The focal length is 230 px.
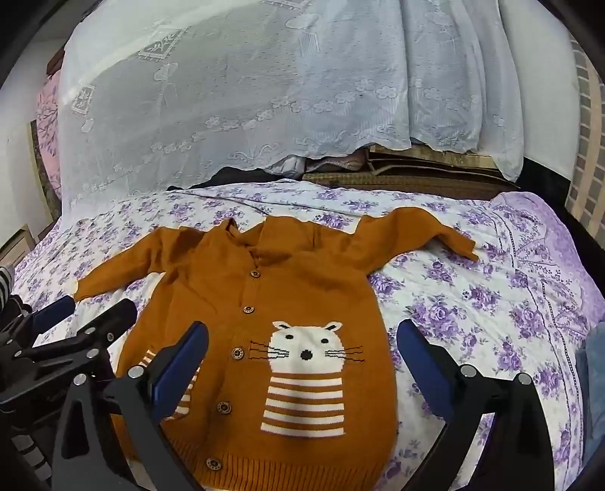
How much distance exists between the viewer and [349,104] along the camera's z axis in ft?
1.54

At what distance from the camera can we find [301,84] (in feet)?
1.49

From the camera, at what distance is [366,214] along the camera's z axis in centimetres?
34.4

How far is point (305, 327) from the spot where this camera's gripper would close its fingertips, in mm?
91

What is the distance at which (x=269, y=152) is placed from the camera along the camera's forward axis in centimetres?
59.5

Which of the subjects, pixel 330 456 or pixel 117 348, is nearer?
pixel 330 456

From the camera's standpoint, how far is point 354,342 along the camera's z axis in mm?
195

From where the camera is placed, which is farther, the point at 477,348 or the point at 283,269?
the point at 283,269

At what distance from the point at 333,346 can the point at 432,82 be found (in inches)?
24.48

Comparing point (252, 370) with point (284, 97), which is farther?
point (284, 97)

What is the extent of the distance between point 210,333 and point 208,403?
7.9cm

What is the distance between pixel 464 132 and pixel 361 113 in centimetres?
30.3

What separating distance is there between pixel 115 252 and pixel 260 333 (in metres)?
0.44

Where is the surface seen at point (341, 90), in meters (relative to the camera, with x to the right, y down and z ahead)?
(0.089, -0.399, 0.448)

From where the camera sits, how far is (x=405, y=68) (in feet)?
1.24

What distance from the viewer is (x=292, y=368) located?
183 mm

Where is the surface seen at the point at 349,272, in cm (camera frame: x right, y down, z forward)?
(5.0, 1.7, 26.0)

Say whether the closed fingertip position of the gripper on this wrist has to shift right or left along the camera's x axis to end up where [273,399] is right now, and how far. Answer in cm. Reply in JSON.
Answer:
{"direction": "left", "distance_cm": 2.7}

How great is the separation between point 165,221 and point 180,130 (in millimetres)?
321

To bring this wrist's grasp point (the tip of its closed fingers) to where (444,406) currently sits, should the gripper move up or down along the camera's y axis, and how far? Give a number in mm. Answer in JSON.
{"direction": "down", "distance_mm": 18}

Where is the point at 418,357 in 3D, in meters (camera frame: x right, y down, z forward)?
(0.052, 0.046, 0.090)

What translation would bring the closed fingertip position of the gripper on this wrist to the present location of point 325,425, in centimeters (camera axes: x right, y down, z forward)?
(1.5, 9.1, 1.3)

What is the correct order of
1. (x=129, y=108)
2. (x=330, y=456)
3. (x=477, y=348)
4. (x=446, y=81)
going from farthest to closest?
(x=129, y=108) > (x=446, y=81) > (x=477, y=348) > (x=330, y=456)

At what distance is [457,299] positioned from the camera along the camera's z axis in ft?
0.69

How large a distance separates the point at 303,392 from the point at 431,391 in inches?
4.77

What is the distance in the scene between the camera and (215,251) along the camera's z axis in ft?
1.06

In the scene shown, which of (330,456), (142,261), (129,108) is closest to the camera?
(330,456)
